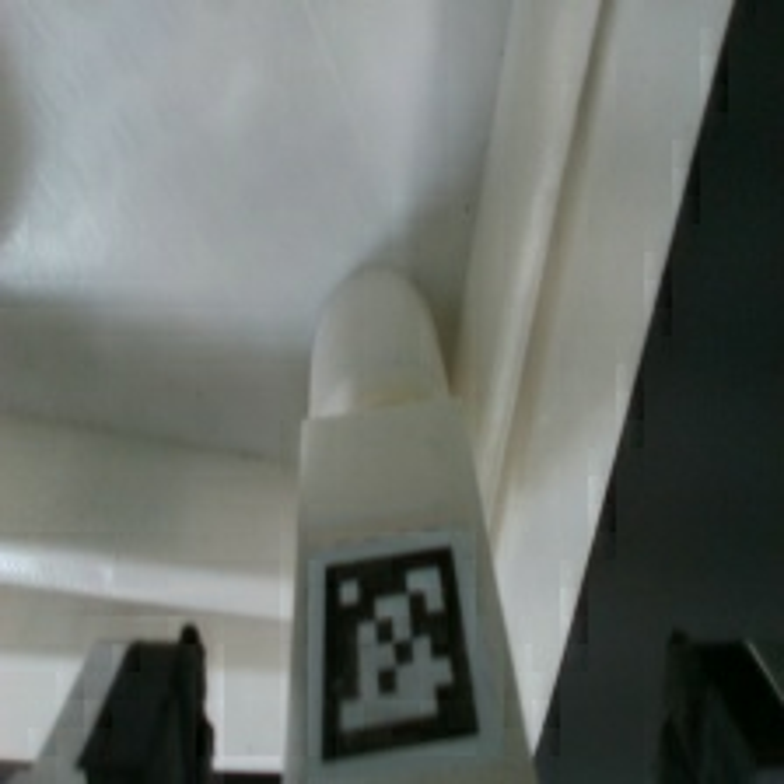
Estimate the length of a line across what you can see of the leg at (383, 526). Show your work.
Actual span ~ 3.1 cm
Endpoints: (299, 526), (481, 526)
Apparent span = 481 - 299 = 182 px
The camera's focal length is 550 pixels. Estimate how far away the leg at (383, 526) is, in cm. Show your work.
Distance = focal length * actual span / apparent span = 550 * 3.1 / 182 = 9.4 cm
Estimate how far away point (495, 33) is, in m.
0.12
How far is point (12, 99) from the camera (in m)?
0.12
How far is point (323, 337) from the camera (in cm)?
13.5
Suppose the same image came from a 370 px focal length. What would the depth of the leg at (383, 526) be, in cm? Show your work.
Distance = focal length * actual span / apparent span = 370 * 3.1 / 182 = 6.3 cm
